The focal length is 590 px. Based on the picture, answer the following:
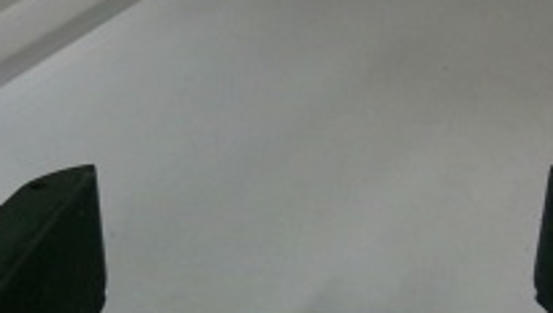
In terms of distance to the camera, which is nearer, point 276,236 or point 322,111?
point 276,236

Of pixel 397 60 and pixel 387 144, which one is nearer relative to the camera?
pixel 387 144

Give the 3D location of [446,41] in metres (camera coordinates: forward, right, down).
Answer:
(0.206, 0.060, -0.040)

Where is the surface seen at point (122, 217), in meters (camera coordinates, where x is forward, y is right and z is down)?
(0.173, -0.045, 0.018)

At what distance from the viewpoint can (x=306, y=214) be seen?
169 mm

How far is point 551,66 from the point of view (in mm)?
196

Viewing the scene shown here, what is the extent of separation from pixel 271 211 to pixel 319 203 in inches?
0.56

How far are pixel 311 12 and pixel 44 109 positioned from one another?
0.336 feet

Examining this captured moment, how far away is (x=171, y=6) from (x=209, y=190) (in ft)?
0.291

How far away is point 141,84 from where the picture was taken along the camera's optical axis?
8.04 inches

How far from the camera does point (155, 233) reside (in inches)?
6.63

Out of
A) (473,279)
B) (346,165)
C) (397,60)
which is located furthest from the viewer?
(397,60)

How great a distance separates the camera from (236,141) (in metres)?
0.186

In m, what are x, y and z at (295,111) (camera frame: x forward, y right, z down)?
(0.192, 0.006, -0.015)

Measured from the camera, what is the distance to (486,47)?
0.666 feet

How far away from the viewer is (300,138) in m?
0.185

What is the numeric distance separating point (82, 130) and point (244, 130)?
5.4cm

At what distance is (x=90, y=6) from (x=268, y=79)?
8.4 cm

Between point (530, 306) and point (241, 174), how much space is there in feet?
0.286

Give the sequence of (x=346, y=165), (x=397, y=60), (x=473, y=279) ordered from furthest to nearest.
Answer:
(x=397, y=60)
(x=346, y=165)
(x=473, y=279)

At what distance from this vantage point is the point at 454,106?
18.8 centimetres

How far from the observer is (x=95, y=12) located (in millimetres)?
229

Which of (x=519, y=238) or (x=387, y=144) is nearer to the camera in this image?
(x=519, y=238)
